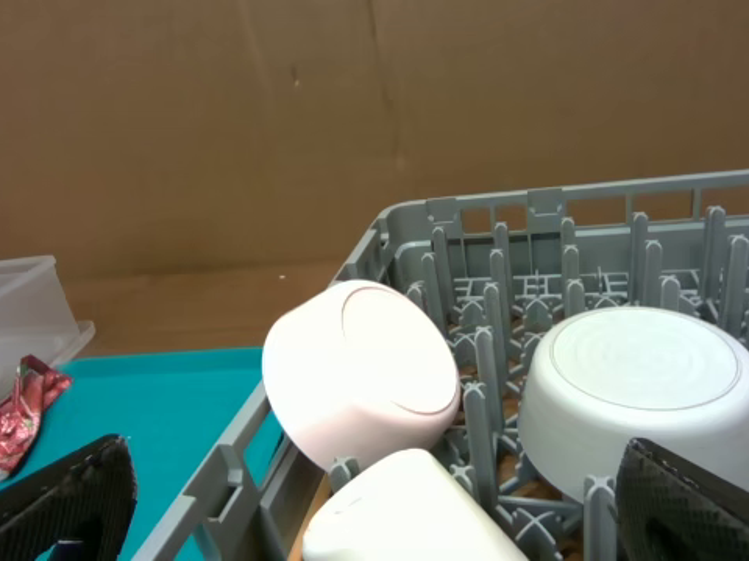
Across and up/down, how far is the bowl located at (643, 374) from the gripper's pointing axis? The sideways and vertical offset from the gripper's axis to the bowl located at (643, 374) is 12.1cm to the right and 6.2cm down.
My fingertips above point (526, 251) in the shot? No.
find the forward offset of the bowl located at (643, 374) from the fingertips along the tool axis Approximately 11.7cm.
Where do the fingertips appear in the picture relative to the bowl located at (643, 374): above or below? In the picture, the fingertips are below the bowl located at (643, 374).
